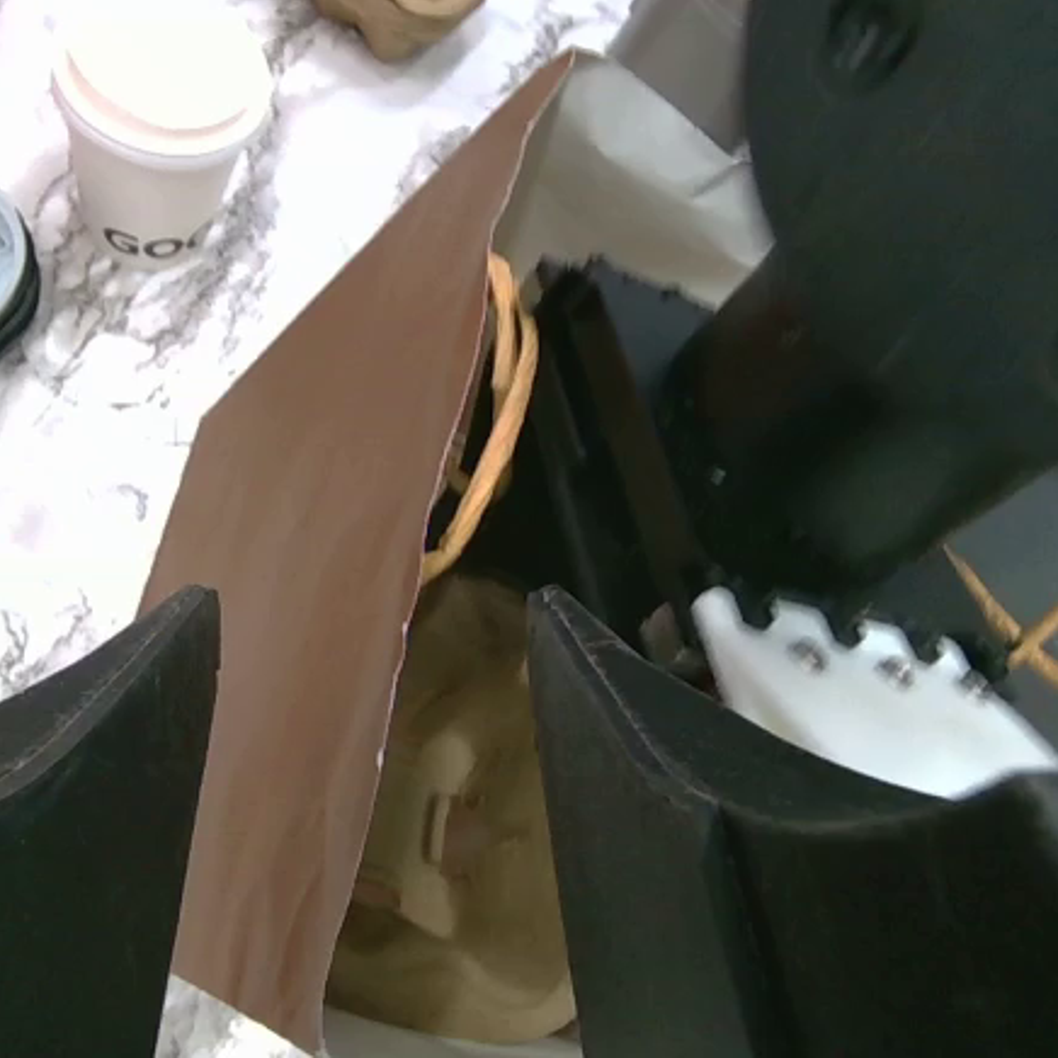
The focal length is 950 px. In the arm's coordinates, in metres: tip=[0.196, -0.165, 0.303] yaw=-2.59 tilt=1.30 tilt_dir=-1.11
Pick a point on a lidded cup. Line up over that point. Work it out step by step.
Lidded cup: pixel (156, 124)
Spot straight below the gripper: (184, 791)
Error right in the picture ~ -0.044 m
Error up in the picture ~ 0.239 m
Picture right, in the arm's axes = (cos(yaw), sin(yaw)) = (cos(-2.59), sin(-2.59)) = (-0.852, -0.524)
Picture up, in the arm's axes = (-sin(yaw), cos(yaw)) = (0.524, -0.852)
Move = error right * picture right + error up * picture up = -0.044 * (-0.852, -0.524) + 0.239 * (0.524, -0.852) = (0.163, -0.181) m
Goal = tip + move = (0.196, -0.165) + (0.163, -0.181) = (0.359, -0.346) m
Distance to move = sqrt(0.163**2 + (-0.181)**2) = 0.244 m
Lined up to begin with (within 0.02 m)? 0.244 >= 0.02, so no
